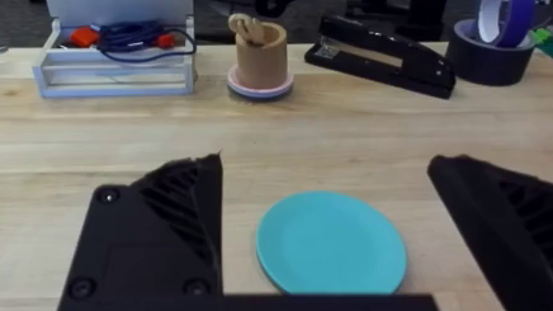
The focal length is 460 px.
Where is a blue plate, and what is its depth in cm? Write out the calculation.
Position in the image: (331, 249)
Edge pixels: (256, 242), (402, 242)
Apparent size = 402 - 256 = 146 px
Physical size: about 11.5 cm
Distance from the camera = focal length * physical size / apparent size = 460 * 11.5 / 146 = 36.2 cm
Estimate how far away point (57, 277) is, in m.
0.35
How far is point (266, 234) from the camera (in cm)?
37.4
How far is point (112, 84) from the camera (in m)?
0.56
